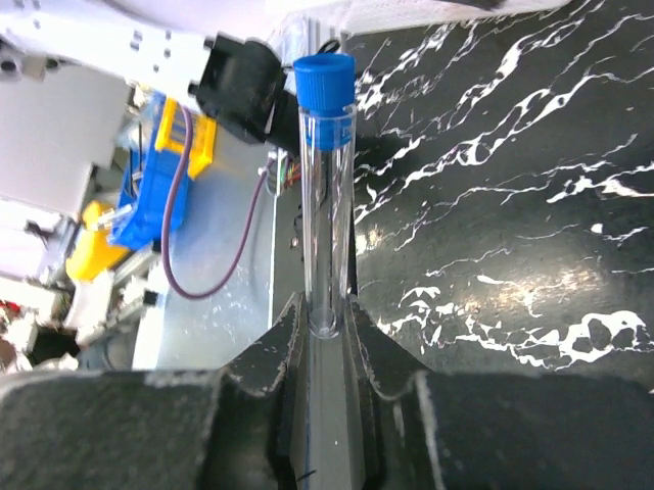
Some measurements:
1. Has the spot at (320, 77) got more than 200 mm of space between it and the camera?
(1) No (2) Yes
1
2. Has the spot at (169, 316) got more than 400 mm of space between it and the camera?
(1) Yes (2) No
1
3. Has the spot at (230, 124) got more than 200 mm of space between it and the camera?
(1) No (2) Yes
2
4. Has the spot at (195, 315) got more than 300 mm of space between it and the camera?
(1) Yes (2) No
1
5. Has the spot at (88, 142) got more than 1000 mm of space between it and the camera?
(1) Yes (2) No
1
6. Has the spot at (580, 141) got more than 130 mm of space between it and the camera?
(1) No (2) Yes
2
